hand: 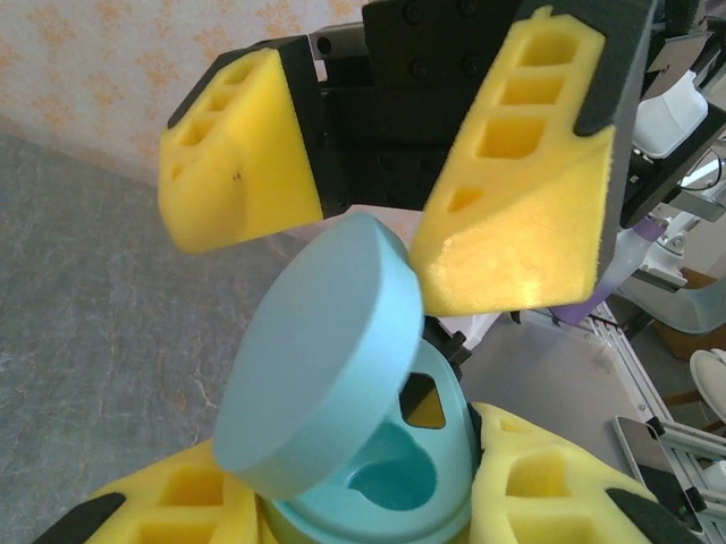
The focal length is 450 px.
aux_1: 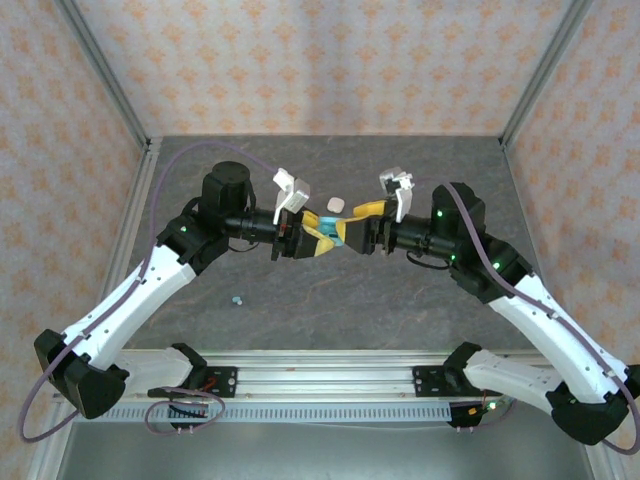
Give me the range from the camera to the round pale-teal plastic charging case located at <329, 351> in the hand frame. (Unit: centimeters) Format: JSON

{"value_cm": 6.3}

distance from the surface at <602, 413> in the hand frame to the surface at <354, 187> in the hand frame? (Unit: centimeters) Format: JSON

{"value_cm": 72.0}

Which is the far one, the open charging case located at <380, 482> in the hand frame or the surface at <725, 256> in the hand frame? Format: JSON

{"value": "surface at <725, 256> in the hand frame"}

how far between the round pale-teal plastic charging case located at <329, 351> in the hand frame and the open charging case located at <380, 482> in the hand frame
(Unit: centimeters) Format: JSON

{"value_cm": 3.2}

